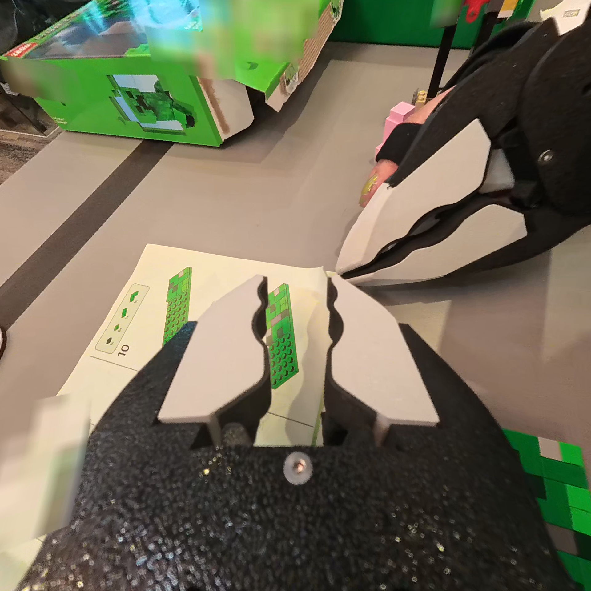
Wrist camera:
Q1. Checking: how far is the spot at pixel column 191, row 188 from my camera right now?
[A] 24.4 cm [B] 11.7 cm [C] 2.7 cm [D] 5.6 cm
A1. A

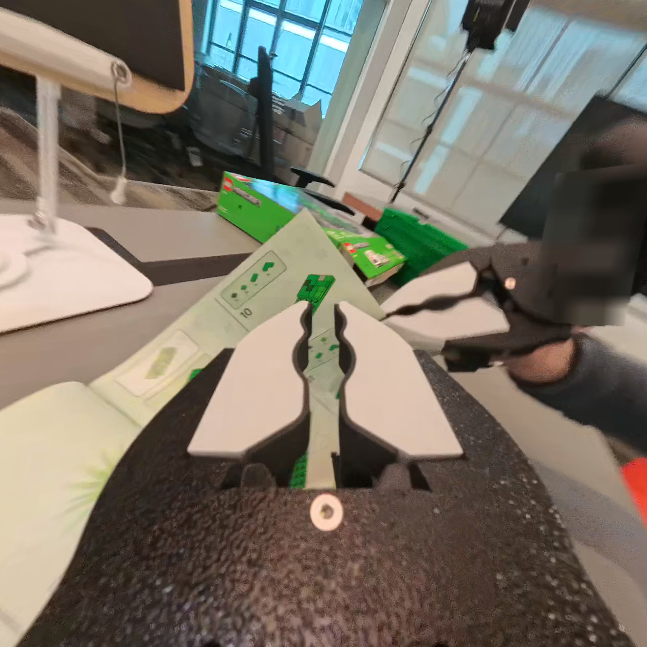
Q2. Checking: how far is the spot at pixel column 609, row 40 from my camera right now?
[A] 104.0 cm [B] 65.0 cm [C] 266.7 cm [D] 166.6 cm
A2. C

